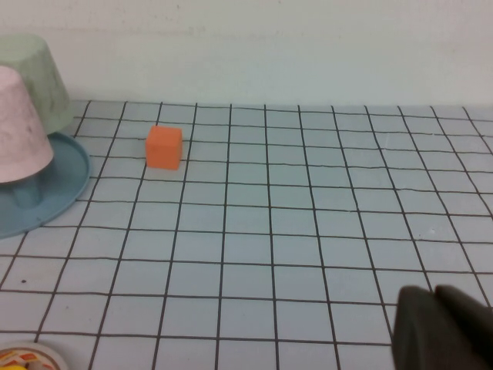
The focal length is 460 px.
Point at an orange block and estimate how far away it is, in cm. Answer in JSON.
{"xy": [163, 146], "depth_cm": 53.8}
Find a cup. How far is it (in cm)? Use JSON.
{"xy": [21, 139], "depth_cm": 41.1}
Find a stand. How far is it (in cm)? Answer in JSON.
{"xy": [41, 189], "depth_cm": 50.8}
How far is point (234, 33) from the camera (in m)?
0.608
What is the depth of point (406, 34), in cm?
62.2
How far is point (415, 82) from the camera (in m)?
0.674
